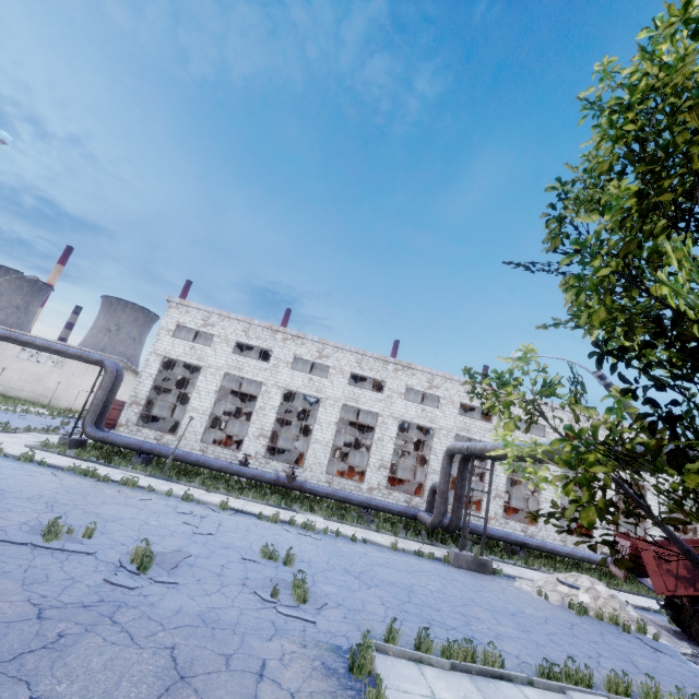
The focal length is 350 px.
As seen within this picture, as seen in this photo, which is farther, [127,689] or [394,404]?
[394,404]

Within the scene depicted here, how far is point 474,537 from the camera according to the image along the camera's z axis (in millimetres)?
24547

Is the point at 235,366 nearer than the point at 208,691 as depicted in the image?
No

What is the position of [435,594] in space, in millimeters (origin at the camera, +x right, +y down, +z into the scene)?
(2639, 7547, 10758)

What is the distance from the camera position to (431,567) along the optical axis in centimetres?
1396

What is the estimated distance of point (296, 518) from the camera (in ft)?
54.6

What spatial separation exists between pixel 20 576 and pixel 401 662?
6.97 meters

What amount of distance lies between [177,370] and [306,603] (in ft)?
89.0

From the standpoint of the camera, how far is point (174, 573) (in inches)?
303

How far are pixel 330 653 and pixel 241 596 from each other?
2.32m

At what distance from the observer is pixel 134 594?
6453 mm

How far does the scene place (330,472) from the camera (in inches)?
1089

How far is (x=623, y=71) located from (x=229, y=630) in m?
10.6

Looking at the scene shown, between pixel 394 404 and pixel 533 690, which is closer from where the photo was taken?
pixel 533 690

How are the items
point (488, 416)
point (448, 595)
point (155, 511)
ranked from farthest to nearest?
point (488, 416) > point (155, 511) > point (448, 595)

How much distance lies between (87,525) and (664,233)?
1198 centimetres

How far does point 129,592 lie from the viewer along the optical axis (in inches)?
255

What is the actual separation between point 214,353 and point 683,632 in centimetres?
2812

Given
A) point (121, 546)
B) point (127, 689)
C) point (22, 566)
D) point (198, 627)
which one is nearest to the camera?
point (127, 689)

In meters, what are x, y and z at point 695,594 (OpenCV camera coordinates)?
(12.05, 8.55, 12.19)

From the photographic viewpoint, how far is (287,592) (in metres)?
8.22

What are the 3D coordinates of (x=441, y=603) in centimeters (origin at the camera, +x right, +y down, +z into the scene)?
(268, 737, 1014)

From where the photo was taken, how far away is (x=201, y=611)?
21.2 feet
